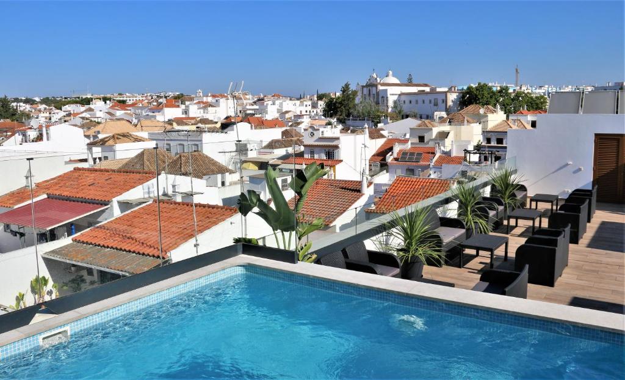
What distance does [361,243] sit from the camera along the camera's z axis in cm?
658

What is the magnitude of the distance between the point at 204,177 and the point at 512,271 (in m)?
10.2

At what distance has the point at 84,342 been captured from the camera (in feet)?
15.6

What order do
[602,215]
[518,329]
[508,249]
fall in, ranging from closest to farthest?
[518,329] → [508,249] → [602,215]

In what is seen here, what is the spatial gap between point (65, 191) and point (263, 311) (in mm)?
5592

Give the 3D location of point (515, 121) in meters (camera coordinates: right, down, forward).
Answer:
(19.59, -6.57, 49.88)

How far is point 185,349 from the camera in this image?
16.2 feet

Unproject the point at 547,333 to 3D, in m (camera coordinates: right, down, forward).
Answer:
(2.05, 1.25, 4.51)

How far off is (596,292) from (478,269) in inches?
55.5

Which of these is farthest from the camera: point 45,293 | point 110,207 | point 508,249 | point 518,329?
point 110,207

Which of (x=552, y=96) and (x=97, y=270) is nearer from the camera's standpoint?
(x=97, y=270)

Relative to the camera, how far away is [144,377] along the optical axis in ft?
14.9

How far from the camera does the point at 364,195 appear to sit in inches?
625

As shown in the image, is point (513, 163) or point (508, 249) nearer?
point (508, 249)

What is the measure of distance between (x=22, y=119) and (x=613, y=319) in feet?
284

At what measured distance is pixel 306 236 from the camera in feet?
22.9

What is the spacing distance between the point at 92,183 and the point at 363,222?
7.55m

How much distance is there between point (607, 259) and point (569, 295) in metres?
1.79

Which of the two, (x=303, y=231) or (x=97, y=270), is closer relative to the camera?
(x=303, y=231)

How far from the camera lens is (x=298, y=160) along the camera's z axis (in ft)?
84.8

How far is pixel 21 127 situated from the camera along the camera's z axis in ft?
156

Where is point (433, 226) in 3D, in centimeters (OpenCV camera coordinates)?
(172, 52, 735)

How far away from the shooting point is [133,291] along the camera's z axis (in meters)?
5.48
